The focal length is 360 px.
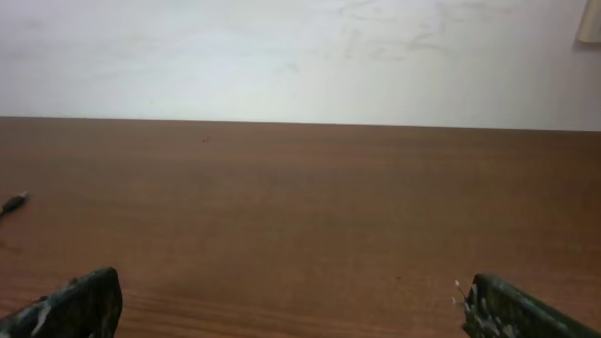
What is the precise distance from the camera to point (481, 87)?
0.568 m

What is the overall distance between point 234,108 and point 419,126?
0.321m

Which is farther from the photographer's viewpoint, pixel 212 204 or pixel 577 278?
pixel 212 204

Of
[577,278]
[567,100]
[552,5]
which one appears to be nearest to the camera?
[577,278]

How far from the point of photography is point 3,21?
61.3 centimetres

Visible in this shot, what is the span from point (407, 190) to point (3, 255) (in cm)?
44.5

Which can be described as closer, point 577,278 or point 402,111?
point 577,278

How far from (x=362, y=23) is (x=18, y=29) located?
0.595m

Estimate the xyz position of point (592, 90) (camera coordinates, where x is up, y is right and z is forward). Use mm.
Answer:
(120, 447, 548)

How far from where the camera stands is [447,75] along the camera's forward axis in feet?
1.853

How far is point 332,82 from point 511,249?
0.361 metres

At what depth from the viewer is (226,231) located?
1.273ft

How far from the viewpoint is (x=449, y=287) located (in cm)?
31.6

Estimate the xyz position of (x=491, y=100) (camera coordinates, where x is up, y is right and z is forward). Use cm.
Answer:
(11.0, 30.6, 57.6)

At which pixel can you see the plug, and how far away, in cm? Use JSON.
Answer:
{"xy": [17, 198], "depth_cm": 44.7}

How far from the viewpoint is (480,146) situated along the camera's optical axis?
0.544 metres

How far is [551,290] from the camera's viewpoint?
310 mm

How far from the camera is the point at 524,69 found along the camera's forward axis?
0.545 metres
